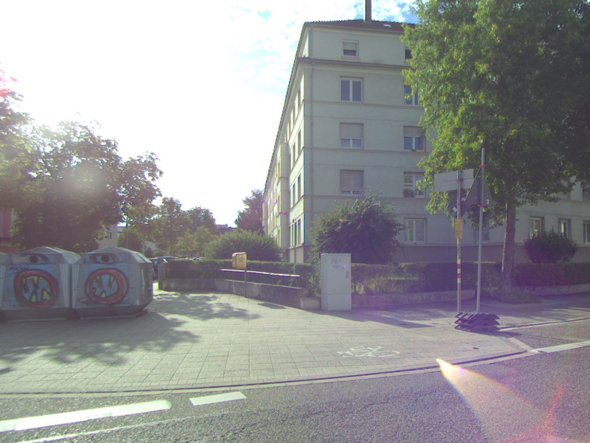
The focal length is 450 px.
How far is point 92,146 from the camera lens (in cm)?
1946

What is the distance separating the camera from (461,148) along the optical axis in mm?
11826

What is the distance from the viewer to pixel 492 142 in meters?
13.9

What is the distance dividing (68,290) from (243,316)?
4.13 meters

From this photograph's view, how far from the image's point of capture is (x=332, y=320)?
887 cm

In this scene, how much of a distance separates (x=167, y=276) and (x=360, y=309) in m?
10.4

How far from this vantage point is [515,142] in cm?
1171

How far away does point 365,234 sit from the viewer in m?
17.1

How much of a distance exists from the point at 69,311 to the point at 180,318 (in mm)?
3341

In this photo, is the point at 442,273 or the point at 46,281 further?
the point at 442,273

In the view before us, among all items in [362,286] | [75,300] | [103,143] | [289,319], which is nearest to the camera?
[289,319]

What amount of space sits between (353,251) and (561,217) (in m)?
21.4

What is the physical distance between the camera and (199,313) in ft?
33.5

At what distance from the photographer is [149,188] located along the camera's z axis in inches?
851

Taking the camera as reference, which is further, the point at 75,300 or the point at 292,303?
the point at 292,303

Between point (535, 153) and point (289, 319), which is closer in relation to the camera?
point (289, 319)

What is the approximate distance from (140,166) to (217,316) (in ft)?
43.5

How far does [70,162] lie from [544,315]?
18.3m

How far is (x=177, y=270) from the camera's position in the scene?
743 inches

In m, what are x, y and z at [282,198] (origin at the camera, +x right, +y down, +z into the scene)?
(-1.11, -1.95, 39.90)

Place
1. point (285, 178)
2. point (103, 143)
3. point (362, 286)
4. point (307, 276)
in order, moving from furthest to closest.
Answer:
point (285, 178), point (103, 143), point (362, 286), point (307, 276)

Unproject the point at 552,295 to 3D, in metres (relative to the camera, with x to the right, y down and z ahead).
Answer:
(9.18, 2.51, 15.30)

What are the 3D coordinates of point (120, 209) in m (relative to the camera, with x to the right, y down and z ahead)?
(-8.89, -0.56, 23.55)
